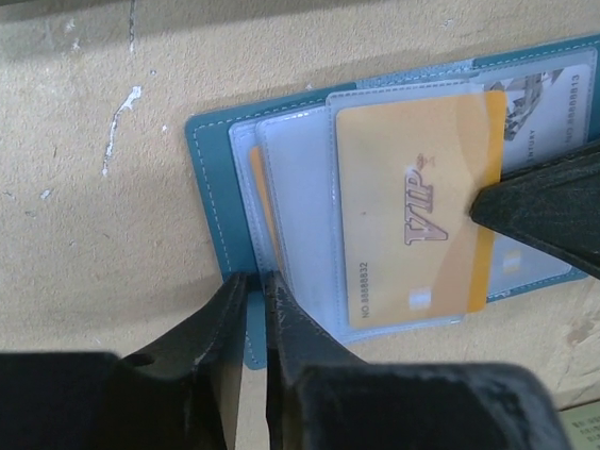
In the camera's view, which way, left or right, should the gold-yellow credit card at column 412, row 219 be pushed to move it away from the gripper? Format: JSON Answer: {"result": "right"}
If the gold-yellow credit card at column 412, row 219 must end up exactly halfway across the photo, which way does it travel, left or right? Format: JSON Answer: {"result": "left"}
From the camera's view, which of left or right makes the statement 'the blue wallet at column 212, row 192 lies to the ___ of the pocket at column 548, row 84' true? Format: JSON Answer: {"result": "left"}
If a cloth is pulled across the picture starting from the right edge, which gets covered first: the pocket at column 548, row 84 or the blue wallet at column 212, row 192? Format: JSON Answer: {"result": "the pocket"}
